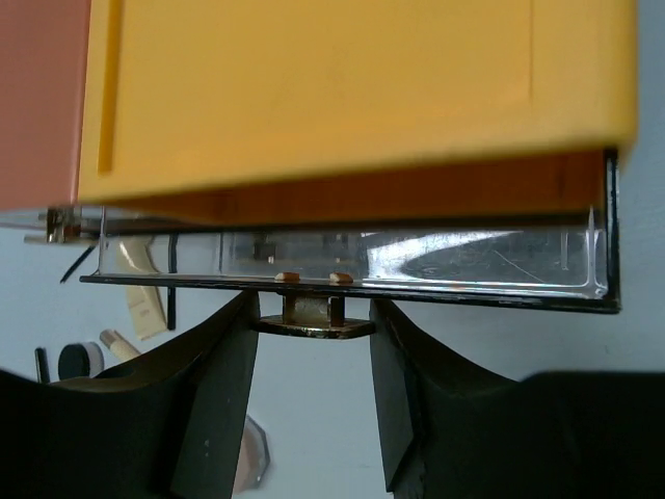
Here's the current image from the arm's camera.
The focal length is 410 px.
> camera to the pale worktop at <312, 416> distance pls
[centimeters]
It's 36cm away.
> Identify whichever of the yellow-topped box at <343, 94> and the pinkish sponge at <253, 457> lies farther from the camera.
The pinkish sponge is farther.
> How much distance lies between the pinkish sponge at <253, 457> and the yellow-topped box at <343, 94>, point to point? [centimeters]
I get 36cm.
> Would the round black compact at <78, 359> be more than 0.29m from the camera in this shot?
Yes.
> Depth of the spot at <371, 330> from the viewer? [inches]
Approximately 5in.
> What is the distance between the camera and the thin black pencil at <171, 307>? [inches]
About 18in from the camera.
